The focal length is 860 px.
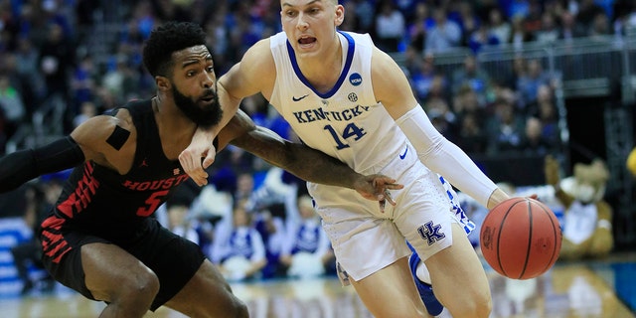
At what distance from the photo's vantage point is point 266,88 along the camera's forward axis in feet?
17.4

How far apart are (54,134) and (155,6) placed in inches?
155

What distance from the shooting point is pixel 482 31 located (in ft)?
52.2

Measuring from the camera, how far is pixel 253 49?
5270 mm

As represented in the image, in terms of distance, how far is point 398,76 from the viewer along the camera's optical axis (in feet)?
16.6

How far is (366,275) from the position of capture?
17.1ft

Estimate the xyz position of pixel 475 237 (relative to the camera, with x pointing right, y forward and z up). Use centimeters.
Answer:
(224, 1226, -111)

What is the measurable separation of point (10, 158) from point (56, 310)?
6.10 meters

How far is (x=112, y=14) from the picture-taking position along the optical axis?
19.4 meters

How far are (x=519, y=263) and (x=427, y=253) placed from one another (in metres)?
0.57

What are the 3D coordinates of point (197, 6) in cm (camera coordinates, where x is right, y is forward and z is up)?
(-255, 1817, 322)

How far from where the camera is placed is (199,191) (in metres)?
13.3

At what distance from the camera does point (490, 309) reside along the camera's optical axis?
5.06 meters

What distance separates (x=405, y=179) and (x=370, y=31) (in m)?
11.9

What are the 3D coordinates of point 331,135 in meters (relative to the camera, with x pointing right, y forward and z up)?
(0.08, 5.29, 0.14)

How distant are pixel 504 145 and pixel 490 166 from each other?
26.1 inches

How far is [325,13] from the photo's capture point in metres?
4.98

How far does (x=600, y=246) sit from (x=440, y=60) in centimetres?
451

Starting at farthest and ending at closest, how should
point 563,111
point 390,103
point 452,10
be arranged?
point 452,10
point 563,111
point 390,103

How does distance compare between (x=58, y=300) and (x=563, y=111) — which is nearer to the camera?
(x=58, y=300)

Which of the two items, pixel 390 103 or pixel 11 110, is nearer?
pixel 390 103

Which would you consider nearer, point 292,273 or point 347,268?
point 347,268

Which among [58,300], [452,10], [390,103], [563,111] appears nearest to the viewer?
[390,103]
